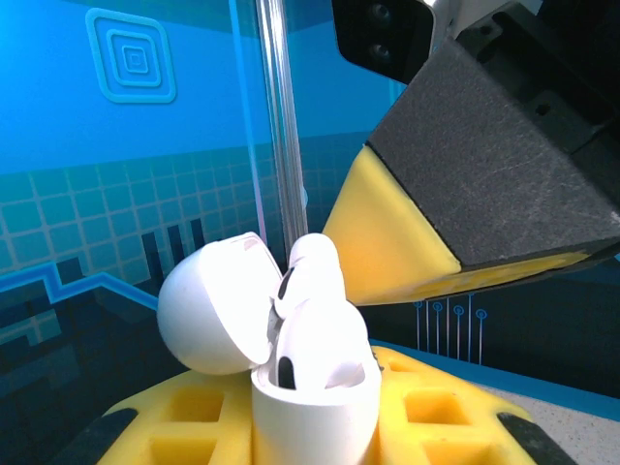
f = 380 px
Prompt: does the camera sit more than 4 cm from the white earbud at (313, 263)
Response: yes

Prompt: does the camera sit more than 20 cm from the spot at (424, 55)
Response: no

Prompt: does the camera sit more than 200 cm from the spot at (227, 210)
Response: no

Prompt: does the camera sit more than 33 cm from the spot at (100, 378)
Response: yes

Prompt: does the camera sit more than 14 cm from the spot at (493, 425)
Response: no

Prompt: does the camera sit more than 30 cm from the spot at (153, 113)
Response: yes

